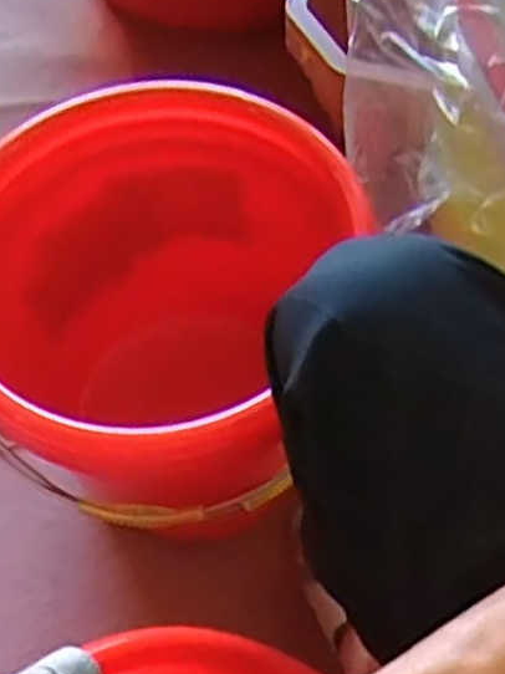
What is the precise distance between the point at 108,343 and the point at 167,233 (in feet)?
0.495

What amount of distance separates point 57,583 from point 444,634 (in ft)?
1.809

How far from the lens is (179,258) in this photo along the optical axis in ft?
2.628

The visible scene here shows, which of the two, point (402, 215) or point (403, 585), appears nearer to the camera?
point (403, 585)

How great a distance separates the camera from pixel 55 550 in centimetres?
81.9

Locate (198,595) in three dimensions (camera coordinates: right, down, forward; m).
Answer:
(-0.050, 0.239, 0.807)

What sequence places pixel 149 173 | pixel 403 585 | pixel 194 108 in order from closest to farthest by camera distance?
pixel 403 585
pixel 194 108
pixel 149 173

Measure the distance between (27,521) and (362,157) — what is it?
1.479 ft

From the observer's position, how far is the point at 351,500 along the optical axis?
0.398m

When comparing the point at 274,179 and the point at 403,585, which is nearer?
the point at 403,585

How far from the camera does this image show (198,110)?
0.665 m

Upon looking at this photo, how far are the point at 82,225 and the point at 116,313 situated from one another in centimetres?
10.4

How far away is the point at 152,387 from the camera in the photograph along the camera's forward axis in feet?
2.964

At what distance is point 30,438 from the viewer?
56.2cm

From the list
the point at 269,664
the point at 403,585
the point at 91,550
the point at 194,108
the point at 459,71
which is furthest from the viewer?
the point at 91,550

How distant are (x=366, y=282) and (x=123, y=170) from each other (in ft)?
1.270

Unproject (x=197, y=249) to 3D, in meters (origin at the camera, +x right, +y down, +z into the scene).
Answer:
(-0.049, -0.077, 0.789)

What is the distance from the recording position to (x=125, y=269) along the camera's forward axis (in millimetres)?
819

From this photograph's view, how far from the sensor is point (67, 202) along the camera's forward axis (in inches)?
30.03

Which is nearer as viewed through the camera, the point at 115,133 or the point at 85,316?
the point at 115,133

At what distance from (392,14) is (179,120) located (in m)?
0.171

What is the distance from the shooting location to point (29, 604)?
2.641 ft

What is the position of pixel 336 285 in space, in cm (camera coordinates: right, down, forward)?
(3.8, -2.3, 40.3)
